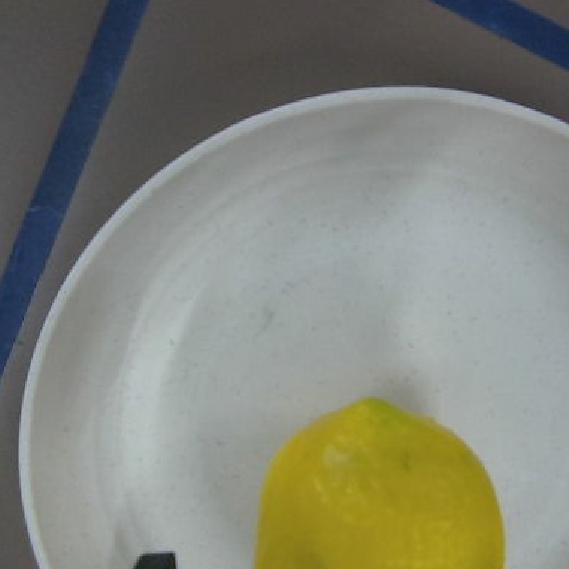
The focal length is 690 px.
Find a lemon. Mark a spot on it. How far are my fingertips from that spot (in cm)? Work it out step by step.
Where the fingertips would meet: pixel (384, 565), depth: about 16.0 cm
Lemon: pixel (378, 554), depth: about 14.8 cm
Forward = object depth - fingertip depth = 14.8 - 16.0 = -1.2 cm
Right of the fingertips: about -0.2 cm
Down from the fingertips: about -0.6 cm
Total distance = sqrt(forward^2 + right^2 + down^2) = sqrt((-1.2)^2 + (-0.2)^2 + (-0.6)^2) = 1.4 cm
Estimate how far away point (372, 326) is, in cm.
20.2
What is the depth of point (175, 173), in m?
0.168
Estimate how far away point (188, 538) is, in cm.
20.9
